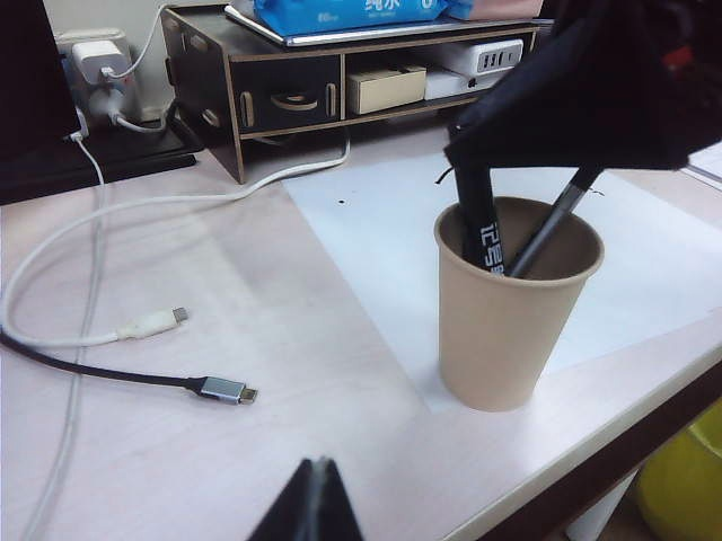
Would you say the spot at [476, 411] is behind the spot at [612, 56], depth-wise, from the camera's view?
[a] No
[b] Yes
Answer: [b]
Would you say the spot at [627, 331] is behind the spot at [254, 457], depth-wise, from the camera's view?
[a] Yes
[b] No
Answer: [a]
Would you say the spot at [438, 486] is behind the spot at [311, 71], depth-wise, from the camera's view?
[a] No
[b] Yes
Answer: [a]
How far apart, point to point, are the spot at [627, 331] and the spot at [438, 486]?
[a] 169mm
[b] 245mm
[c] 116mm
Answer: [a]
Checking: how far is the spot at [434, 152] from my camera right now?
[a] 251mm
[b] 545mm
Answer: [b]
